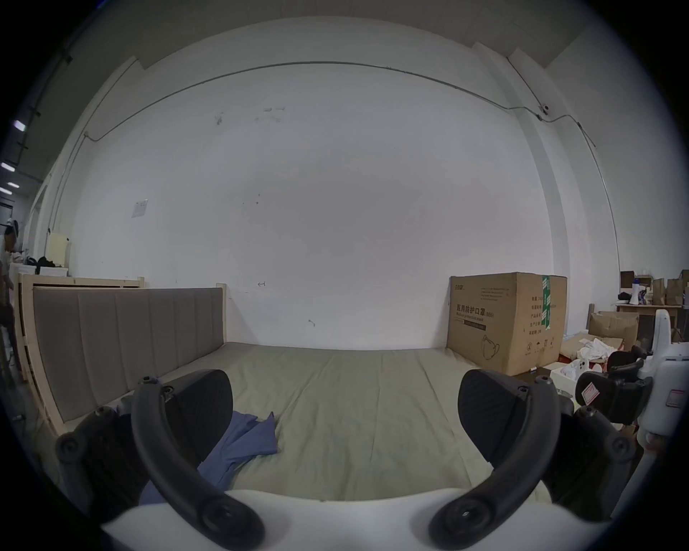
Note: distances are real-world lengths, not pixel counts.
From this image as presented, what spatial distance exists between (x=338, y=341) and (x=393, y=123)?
1.707 m

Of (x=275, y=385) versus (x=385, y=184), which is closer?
(x=275, y=385)

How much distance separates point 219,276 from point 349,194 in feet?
3.375

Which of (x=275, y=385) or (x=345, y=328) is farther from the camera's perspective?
(x=345, y=328)

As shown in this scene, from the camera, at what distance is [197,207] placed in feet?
3.999

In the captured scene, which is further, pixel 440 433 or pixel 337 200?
pixel 337 200

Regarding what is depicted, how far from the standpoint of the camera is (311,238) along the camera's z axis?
1.257 meters

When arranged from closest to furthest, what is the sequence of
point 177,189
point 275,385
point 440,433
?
point 440,433 → point 275,385 → point 177,189

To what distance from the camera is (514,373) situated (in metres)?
0.675

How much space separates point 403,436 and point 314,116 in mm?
1968

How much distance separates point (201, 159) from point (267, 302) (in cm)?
133.8

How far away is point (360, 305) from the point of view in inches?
49.47

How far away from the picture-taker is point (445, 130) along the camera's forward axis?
1.340 meters

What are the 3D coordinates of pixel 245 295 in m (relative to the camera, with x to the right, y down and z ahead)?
(-0.640, 0.125, 1.216)

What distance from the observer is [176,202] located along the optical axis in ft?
3.955

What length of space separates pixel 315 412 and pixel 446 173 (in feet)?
5.555

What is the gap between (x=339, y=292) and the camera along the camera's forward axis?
1.253m

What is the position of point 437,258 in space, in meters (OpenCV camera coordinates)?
(0.629, -0.125, 1.296)

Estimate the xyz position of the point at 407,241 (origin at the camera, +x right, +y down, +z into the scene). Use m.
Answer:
(0.409, -0.226, 1.289)

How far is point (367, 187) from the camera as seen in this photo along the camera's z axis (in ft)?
4.231

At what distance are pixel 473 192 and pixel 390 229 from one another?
2.649 feet

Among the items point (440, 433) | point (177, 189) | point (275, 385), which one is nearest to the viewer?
point (440, 433)

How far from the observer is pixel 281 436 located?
406 millimetres
